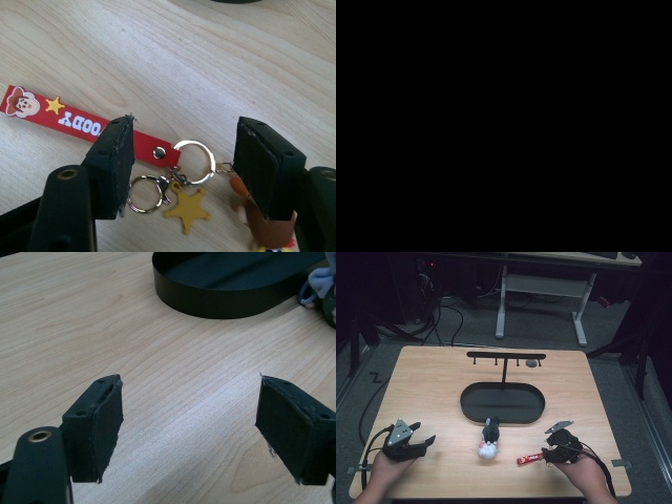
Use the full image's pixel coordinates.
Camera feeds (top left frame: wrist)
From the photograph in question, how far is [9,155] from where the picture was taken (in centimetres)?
13.7

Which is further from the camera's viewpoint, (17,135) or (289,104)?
(289,104)

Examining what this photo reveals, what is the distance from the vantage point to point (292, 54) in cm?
17.2

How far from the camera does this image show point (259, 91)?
164 mm

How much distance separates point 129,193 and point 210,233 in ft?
0.191

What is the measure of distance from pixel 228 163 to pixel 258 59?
0.080 m

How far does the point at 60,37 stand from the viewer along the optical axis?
0.151 m

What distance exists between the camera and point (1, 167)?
0.136 meters

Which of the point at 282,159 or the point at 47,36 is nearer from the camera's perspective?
the point at 282,159

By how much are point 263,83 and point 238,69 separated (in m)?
0.020

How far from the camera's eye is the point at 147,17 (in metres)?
0.161

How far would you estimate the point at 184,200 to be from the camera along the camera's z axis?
146 millimetres

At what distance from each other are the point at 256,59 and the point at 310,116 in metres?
0.057

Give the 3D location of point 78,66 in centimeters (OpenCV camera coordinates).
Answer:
(-5.9, -3.9, 15.0)

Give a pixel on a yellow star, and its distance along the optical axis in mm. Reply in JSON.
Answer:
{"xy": [186, 209], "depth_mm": 145}

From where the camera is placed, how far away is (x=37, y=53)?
0.483 feet

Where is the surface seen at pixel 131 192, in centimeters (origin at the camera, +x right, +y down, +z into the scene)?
(-2.3, 4.2, 14.4)
